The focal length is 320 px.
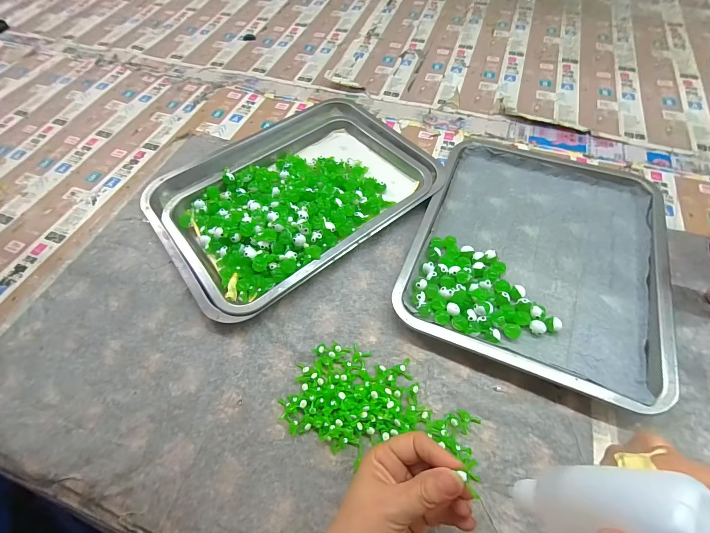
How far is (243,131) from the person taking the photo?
0.524 m

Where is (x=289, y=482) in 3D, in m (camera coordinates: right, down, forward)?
(-0.055, 0.183, 0.273)

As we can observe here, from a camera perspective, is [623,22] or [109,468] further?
[623,22]

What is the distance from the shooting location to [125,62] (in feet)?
2.072

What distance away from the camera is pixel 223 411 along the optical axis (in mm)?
302

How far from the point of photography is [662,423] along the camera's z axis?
28.7cm

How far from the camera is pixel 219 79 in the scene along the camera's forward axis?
1.977 feet

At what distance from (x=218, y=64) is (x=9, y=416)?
0.634m

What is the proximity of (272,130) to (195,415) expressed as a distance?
41.3cm

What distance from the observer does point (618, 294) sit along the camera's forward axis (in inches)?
13.71

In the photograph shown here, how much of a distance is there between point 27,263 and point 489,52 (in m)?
0.807

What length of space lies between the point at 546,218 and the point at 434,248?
0.160 m

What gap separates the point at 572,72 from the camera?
1.893 feet

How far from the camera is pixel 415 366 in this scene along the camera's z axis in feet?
1.053

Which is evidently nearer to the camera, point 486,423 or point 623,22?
point 486,423

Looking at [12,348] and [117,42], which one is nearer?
[12,348]

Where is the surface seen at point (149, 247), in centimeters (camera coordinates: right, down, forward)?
(-26.0, -2.3, 40.6)

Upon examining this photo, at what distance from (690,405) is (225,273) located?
474 mm

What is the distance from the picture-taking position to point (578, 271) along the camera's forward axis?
36.8 cm

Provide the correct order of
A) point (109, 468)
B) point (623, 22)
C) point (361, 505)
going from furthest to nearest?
point (623, 22) → point (109, 468) → point (361, 505)

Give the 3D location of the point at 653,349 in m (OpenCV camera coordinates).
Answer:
(0.282, 0.078, 0.303)

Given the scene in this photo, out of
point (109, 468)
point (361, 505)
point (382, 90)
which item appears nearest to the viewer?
point (361, 505)

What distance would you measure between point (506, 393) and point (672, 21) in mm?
849
